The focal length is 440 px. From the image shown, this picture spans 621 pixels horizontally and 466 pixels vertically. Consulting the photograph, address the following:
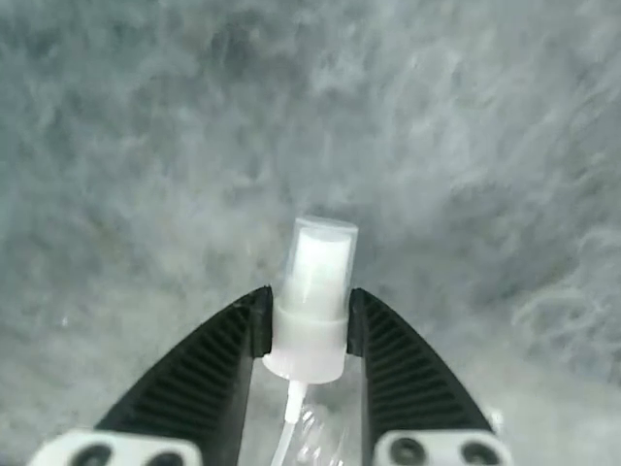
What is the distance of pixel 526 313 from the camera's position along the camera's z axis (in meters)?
0.144

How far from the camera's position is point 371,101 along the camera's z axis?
112mm

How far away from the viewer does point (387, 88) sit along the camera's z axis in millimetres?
110

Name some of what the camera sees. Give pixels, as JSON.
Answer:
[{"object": "clear bottle", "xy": [320, 435]}]

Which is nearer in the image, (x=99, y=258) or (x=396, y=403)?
(x=396, y=403)

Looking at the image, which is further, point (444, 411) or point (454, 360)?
point (454, 360)

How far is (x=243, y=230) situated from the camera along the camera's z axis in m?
0.134

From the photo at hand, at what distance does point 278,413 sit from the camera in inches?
6.98

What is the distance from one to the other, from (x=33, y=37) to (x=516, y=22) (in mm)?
116

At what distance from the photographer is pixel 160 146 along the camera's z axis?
121 millimetres

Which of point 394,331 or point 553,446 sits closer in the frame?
point 394,331

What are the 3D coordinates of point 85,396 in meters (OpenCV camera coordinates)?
(-0.089, 0.067, 0.178)

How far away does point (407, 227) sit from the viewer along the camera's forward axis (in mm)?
130

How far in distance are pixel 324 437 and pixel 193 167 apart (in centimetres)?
12.6

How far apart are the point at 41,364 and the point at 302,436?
4.20 inches

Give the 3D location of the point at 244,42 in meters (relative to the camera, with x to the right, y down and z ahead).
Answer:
(-0.015, -0.045, 0.107)

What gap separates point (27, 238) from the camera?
0.457ft

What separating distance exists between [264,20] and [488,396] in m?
0.149
